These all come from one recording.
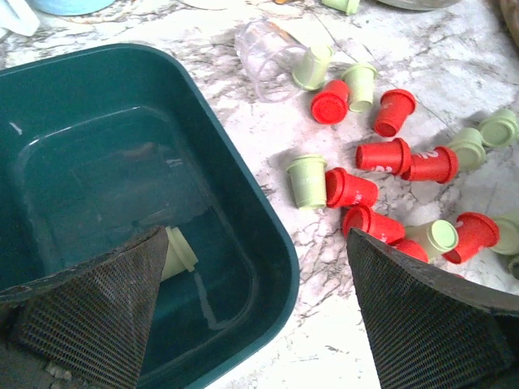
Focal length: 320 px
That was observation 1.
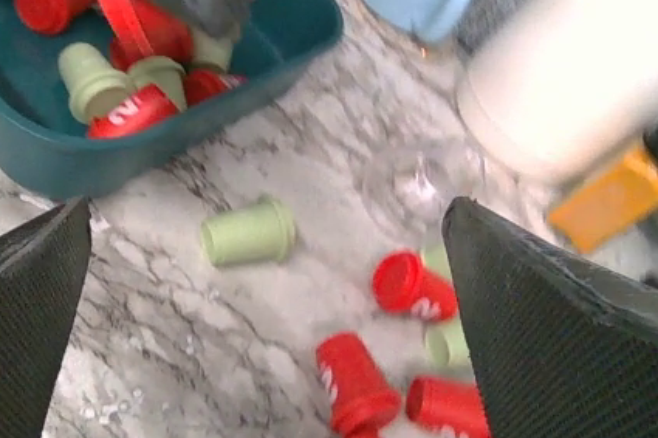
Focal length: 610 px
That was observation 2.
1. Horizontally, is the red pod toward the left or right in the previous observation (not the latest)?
right
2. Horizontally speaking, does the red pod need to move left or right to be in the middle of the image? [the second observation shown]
left
